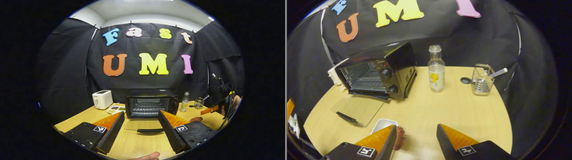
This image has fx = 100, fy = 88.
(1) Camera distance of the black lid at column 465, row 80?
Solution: around 42.6 cm
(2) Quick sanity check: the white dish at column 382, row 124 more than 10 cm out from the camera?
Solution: yes
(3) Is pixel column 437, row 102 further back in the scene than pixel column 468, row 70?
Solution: no
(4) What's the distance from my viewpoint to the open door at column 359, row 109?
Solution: around 30.3 cm
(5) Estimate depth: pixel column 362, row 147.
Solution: around 4.9 cm
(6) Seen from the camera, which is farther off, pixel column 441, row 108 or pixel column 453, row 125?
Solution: pixel column 441, row 108
